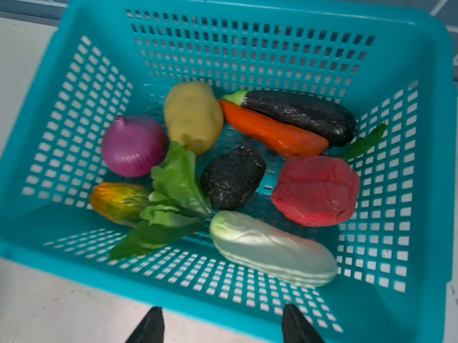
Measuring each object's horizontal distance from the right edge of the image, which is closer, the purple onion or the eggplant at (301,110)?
the eggplant
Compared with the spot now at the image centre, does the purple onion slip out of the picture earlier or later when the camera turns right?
earlier
